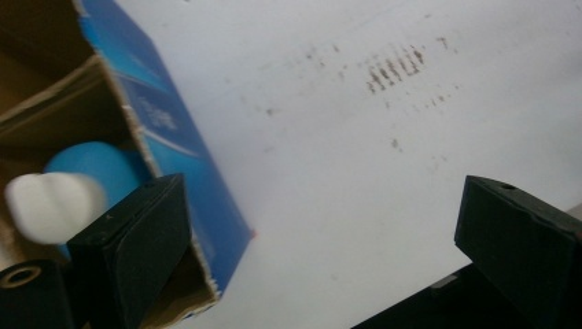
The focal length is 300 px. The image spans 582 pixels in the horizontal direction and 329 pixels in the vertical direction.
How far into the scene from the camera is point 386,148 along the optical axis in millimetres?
333

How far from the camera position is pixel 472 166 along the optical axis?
0.34 m

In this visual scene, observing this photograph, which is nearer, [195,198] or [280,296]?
[195,198]

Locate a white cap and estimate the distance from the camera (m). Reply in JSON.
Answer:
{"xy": [52, 206], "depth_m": 0.128}

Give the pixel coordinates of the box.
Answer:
[185,150]

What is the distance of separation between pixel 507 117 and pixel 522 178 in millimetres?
73

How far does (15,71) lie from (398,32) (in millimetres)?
366

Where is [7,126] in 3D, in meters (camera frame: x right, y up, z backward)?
(-0.168, 0.023, -0.175)

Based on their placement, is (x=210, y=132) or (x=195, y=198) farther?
(x=210, y=132)

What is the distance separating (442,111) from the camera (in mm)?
337

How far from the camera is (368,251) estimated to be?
33.1cm

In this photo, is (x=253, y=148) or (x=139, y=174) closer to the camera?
(x=139, y=174)

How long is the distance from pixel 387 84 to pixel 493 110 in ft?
0.42

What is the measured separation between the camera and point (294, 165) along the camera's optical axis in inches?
12.94

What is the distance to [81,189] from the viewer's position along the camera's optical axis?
136 mm

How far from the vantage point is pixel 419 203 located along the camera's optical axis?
0.34 metres

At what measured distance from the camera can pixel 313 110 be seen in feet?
1.08

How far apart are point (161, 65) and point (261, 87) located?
4.13 inches

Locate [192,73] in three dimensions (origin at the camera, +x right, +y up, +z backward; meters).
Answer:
(-0.108, 0.100, -0.325)
